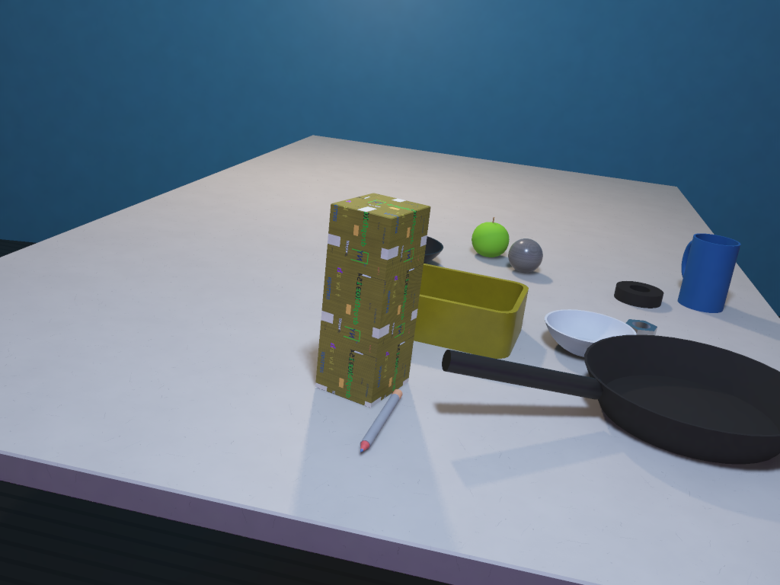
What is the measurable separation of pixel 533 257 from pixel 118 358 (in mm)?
687

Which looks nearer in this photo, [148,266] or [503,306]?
[503,306]

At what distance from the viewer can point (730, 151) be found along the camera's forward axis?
10.927 feet

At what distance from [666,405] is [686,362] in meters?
0.10

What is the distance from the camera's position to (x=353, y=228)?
0.74 meters

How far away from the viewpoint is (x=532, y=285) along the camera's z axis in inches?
48.51

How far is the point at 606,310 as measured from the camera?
115.5 cm

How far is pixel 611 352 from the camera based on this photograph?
3.005ft

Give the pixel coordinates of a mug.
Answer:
(708, 272)

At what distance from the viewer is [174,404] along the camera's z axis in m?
0.75

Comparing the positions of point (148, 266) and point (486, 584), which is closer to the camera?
point (486, 584)

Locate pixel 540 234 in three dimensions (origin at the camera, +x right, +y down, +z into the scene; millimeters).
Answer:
(299, -114, 1549)

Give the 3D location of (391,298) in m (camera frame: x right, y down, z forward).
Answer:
(0.001, 0.006, 0.762)

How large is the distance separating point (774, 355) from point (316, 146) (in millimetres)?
1499

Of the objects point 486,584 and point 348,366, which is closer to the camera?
point 486,584

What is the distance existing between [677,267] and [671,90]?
208.5 centimetres

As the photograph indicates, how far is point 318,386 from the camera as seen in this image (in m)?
0.81

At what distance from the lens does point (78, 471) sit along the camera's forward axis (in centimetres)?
63.5

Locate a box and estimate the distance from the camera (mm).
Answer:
[371,296], 753 mm
